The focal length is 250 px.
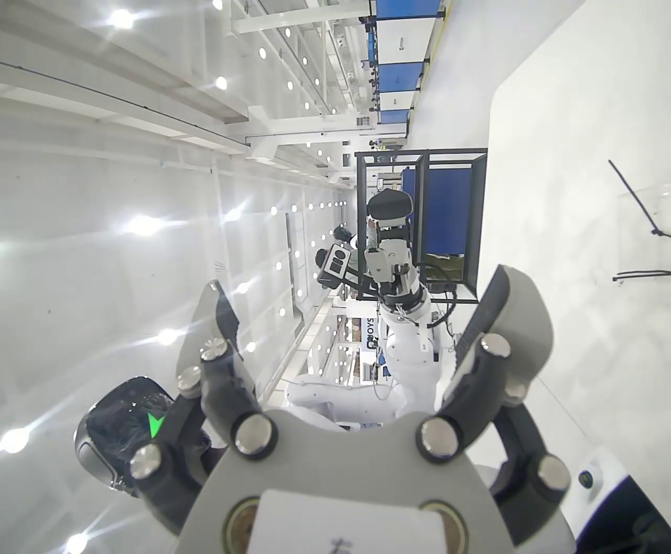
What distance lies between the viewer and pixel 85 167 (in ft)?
9.631

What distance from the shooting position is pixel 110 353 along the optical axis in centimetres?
304.6

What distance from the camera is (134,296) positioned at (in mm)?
3381

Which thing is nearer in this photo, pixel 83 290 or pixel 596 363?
pixel 596 363

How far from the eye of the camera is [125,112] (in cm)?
309.2

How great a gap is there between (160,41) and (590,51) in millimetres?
4856

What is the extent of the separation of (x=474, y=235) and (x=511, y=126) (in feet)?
3.401

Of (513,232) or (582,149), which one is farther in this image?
(513,232)

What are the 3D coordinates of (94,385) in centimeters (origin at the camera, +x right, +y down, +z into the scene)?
(-307.1, 149.2, 284.4)

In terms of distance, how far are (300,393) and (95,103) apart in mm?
4305

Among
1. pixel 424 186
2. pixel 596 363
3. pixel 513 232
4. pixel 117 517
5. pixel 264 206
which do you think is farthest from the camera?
pixel 264 206

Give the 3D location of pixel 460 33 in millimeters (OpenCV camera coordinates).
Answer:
(1471, -2870, 2939)

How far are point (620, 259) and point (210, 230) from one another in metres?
5.159

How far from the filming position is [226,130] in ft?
17.248

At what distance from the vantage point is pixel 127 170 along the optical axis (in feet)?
11.143

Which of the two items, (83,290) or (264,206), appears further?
(264,206)

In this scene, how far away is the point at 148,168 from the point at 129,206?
2.308 feet

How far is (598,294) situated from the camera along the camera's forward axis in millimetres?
323

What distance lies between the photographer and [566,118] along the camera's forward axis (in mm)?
378

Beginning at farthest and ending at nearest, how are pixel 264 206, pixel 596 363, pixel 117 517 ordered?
1. pixel 264 206
2. pixel 117 517
3. pixel 596 363

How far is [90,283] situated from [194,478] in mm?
4248

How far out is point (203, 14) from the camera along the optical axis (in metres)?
3.572

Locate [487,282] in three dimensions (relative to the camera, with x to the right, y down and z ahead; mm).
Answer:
(412, 47, 703)
